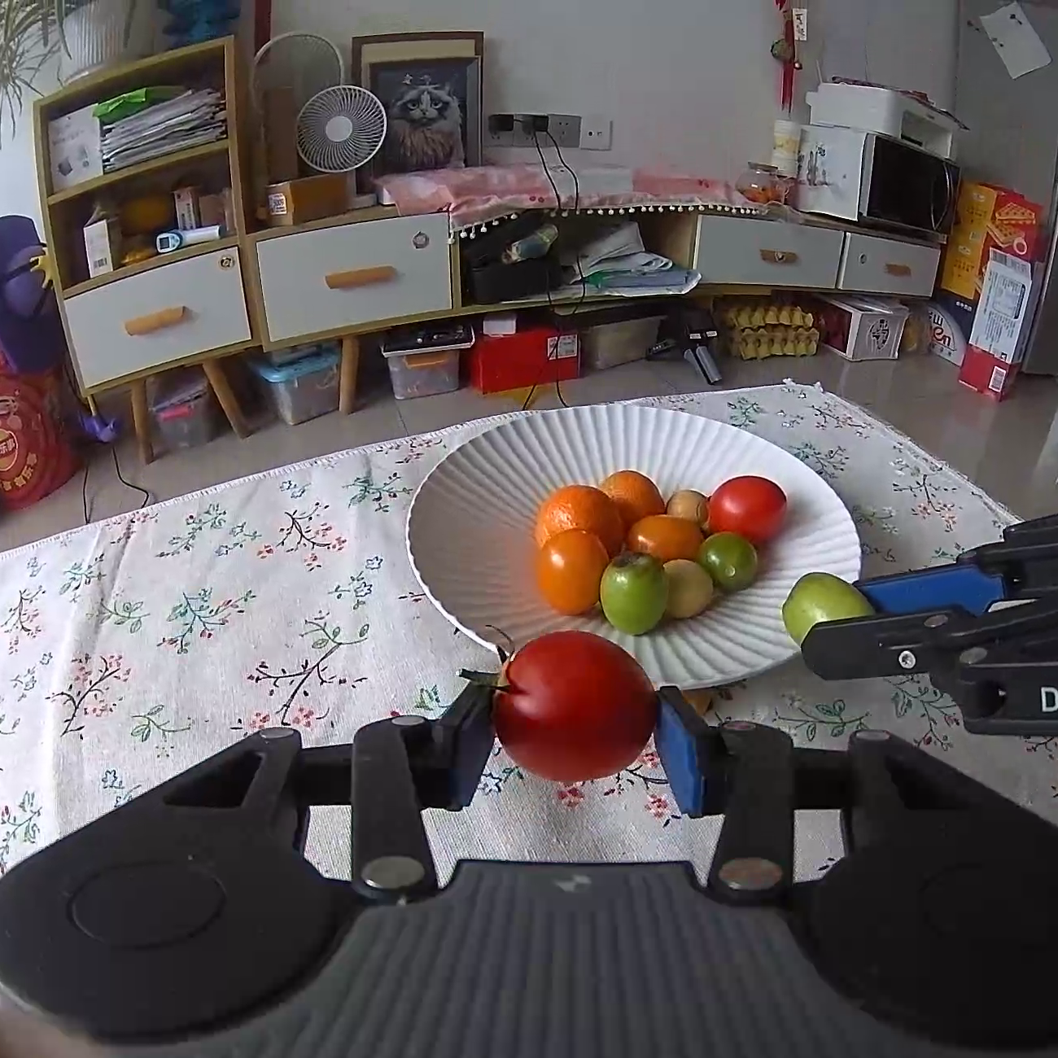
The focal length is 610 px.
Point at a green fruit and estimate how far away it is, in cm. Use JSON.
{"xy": [634, 582], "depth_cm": 23.1}
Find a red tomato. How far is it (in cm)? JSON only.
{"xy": [575, 706], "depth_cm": 13.3}
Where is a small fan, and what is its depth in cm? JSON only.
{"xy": [340, 123], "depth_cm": 87.7}
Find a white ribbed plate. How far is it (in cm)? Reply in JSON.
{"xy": [471, 548], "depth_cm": 27.8}
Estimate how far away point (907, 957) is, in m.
0.042
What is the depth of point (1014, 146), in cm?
135.8
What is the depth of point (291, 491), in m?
0.350
